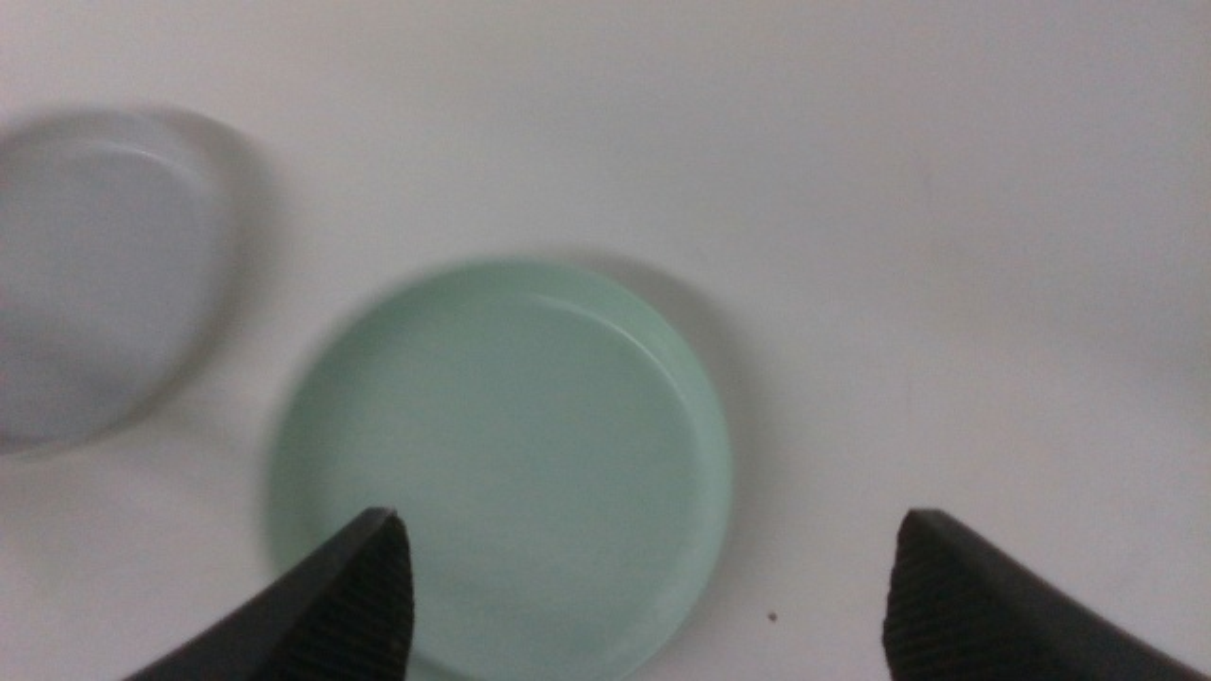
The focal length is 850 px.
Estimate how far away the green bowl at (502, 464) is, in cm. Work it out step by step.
Physical size ≈ 18.7 cm
Opposite edges: (269, 470), (731, 470)
Apparent size = 731 − 269 = 462 px
Depth = focal length × physical size ÷ apparent size = 850 × 18.7 ÷ 462 = 34.4 cm
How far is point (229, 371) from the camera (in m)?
0.39
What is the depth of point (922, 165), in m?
0.38
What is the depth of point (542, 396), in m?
0.36
